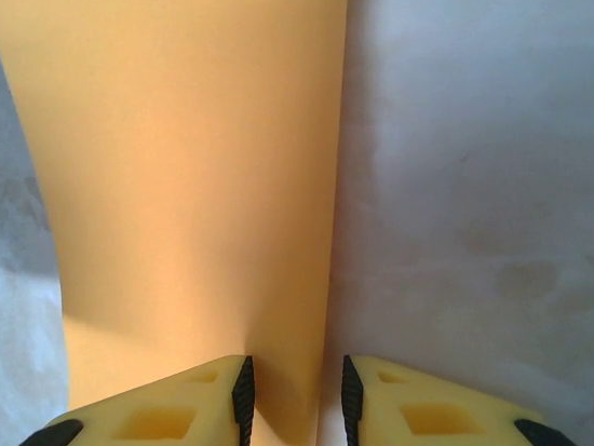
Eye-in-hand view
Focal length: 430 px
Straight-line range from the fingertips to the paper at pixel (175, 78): 0.07 m.
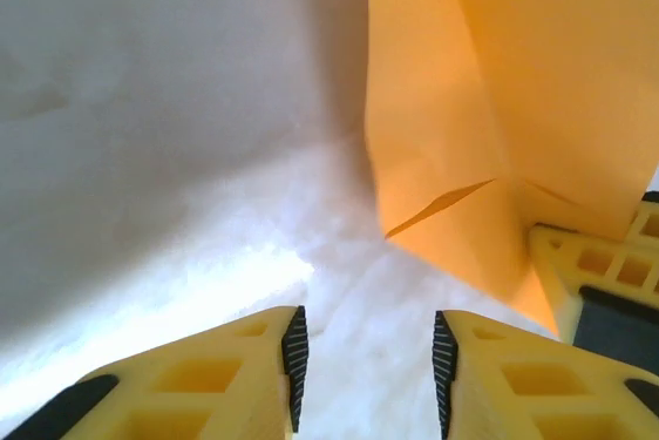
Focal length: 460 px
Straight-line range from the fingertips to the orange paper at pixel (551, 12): 0.08 m.
